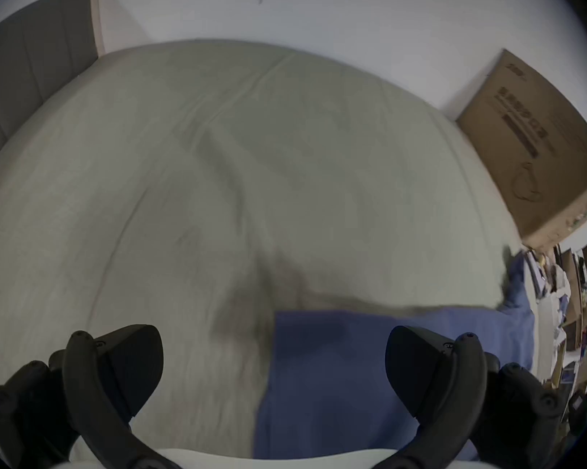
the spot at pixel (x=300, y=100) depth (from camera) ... 28.7 centimetres
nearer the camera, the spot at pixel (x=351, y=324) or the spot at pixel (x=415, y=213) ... the spot at pixel (x=351, y=324)
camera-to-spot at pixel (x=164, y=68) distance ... 27.2 centimetres
